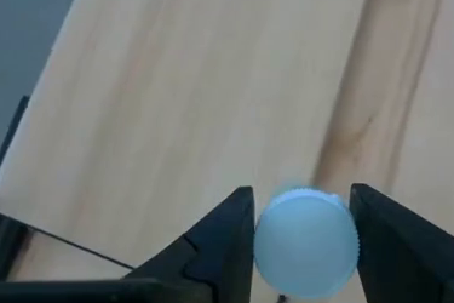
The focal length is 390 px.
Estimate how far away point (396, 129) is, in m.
0.261
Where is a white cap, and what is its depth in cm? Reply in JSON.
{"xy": [305, 244], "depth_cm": 9.1}
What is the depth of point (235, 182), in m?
0.225
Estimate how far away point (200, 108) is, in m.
0.238
